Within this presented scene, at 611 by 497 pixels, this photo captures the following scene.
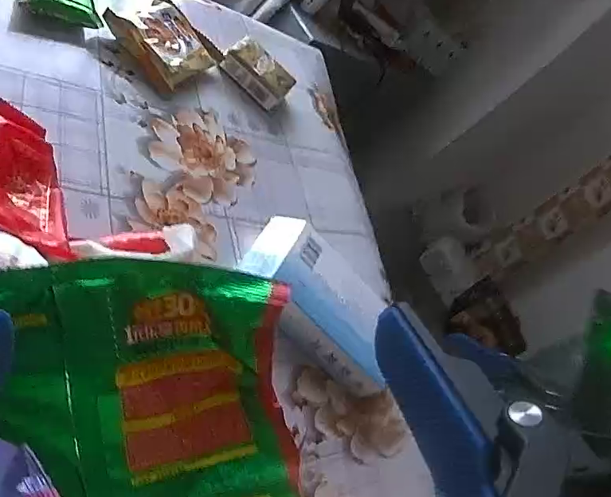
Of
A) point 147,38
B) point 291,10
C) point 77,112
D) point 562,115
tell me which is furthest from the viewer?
point 562,115

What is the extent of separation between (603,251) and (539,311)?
348 millimetres

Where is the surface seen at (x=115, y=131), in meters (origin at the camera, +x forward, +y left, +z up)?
(0.346, 0.143, 0.089)

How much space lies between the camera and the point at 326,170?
527mm

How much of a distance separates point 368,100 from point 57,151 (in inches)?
42.37

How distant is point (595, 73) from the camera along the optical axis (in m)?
1.38

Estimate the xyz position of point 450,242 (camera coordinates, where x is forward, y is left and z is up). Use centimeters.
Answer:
(170.8, -52.0, 0.9)

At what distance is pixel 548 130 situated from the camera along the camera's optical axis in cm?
164.8

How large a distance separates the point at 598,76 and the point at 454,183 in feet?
2.22

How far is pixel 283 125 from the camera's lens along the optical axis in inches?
20.24

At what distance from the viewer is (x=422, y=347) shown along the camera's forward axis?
102 millimetres

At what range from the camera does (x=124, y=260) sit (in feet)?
0.66

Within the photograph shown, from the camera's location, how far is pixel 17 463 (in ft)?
0.54

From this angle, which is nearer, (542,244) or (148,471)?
(148,471)

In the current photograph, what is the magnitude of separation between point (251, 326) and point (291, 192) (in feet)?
0.86

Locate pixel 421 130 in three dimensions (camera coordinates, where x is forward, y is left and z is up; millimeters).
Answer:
(1482, -371, 352)

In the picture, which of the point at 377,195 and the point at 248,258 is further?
the point at 377,195

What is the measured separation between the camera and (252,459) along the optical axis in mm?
225

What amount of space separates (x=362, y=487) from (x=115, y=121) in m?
0.35

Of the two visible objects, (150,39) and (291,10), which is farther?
(291,10)

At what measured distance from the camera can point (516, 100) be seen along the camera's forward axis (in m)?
1.35

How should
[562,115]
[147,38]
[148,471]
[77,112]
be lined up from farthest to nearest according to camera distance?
[562,115]
[147,38]
[77,112]
[148,471]

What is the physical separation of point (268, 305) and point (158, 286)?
4.9cm
